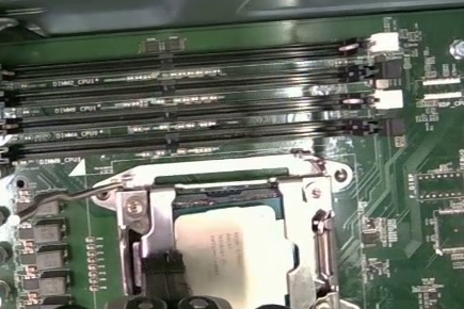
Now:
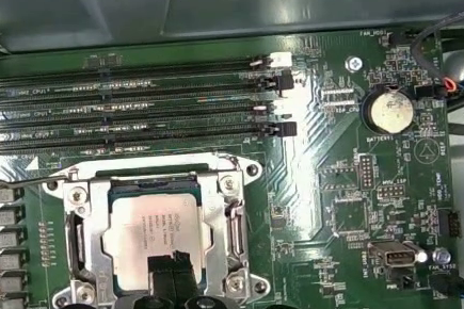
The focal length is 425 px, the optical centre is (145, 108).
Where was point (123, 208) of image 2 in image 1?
[188, 222]
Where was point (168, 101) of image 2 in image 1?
[241, 93]
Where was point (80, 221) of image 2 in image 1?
[138, 237]
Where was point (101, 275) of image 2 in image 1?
hidden
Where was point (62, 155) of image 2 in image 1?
[114, 157]
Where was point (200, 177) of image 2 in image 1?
[281, 184]
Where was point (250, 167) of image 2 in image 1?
[338, 172]
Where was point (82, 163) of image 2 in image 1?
[138, 167]
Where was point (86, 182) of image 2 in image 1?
[145, 191]
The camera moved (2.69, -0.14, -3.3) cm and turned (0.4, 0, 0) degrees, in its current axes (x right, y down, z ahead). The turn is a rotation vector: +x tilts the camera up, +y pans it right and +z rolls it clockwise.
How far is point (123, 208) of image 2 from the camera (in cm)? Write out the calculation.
Same point in image 1: (188, 222)
Lens distortion: small
Without the rotation = (188, 222) rotated by (-0.4, 0, 0) degrees = (188, 225)
Shift in x = 188 - 123 = 65 px
Pixels from centre = 188 - 145 = 43 px
Depth = (focal length · move right - pixels from centre · move ahead) / shift = (425 · 2.69 - 43 · (-3.3)) / 65 = (1143.25 - (-141.9)) / 65 = 1285.15 / 65 = 19.8 cm
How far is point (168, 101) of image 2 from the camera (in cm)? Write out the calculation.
Same point in image 1: (241, 93)
Lens distortion: small
Without the rotation = (241, 93) rotated by (-0.4, 0, 0) degrees = (241, 96)
Shift in x = 241 - 168 = 73 px
Pixels from centre = 241 - 145 = 96 px
Depth = (focal length · move right - pixels from centre · move ahead) / shift = (425 · 2.69 - 96 · (-3.3)) / 73 = (1143.25 - (-316.8)) / 73 = 1460.05 / 73 = 20.0 cm
